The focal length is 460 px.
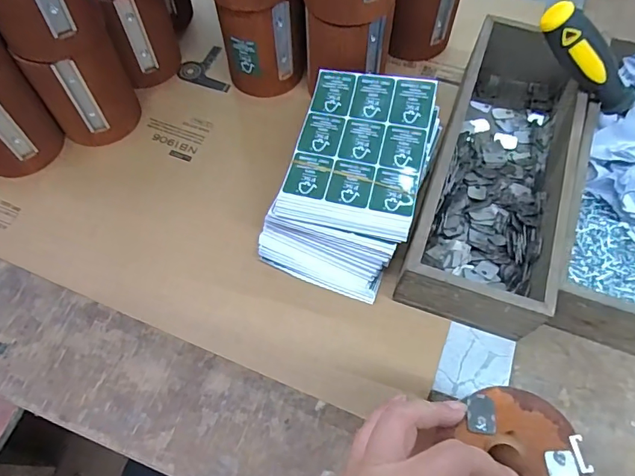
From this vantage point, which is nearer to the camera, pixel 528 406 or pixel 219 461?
pixel 528 406

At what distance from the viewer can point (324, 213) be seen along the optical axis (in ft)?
1.18

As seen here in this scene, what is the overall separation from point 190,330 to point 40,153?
0.23 meters

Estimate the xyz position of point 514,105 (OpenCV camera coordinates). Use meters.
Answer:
(0.196, -0.132, 0.469)

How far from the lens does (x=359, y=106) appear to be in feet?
1.32

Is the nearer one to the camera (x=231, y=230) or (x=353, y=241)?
(x=353, y=241)

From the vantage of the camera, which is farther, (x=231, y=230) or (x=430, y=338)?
(x=231, y=230)

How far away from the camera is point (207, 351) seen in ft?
1.22

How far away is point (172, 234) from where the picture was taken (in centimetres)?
41.7

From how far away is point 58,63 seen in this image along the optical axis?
37.9cm

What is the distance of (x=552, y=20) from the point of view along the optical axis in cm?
36.5

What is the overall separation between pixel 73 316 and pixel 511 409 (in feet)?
1.13

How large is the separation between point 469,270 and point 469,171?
10.0cm

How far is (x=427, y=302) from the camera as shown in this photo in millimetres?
359

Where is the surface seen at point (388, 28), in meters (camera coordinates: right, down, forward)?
(0.064, -0.188, 0.422)

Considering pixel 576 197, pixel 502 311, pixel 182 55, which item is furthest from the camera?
pixel 182 55

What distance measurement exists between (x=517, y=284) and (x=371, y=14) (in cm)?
24.6

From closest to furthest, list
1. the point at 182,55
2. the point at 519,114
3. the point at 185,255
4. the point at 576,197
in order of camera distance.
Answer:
the point at 576,197
the point at 185,255
the point at 519,114
the point at 182,55

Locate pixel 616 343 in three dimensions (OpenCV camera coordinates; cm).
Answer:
(23.1, 8.2, 36.1)

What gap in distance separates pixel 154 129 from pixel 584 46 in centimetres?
38.8

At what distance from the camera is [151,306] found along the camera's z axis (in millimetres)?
388

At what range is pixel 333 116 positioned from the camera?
15.80 inches

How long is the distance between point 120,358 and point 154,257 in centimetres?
9.0
